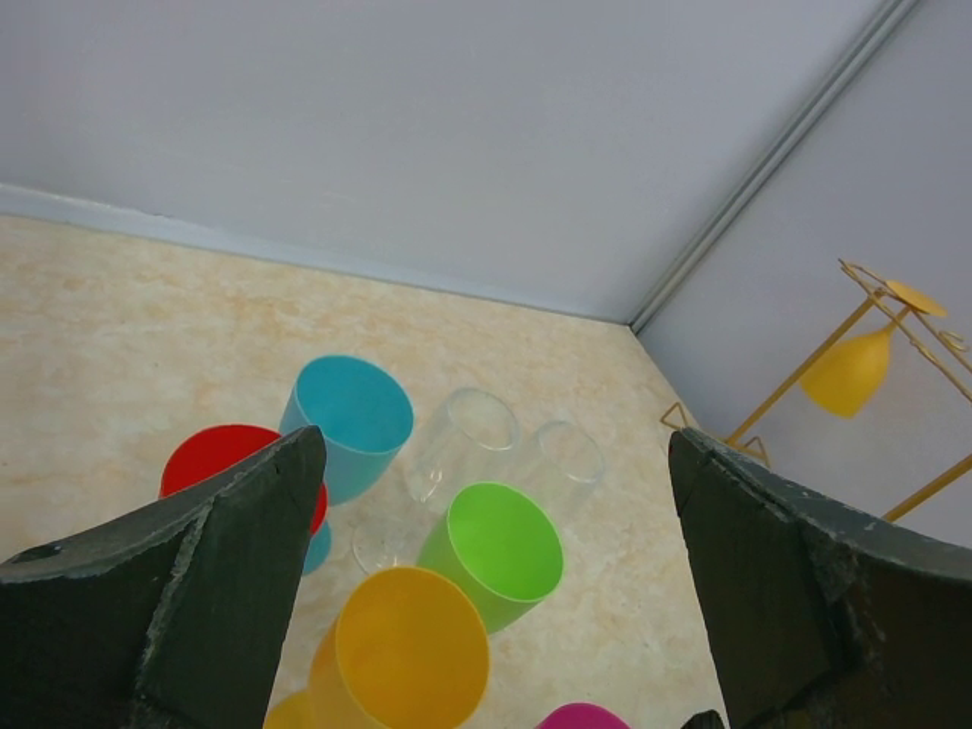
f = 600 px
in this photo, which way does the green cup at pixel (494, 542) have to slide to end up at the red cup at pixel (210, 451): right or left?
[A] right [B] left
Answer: B
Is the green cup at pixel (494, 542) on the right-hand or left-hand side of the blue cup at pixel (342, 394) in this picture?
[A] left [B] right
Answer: B
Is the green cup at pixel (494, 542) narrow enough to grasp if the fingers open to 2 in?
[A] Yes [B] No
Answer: B
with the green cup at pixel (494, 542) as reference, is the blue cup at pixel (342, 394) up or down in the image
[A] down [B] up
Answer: B
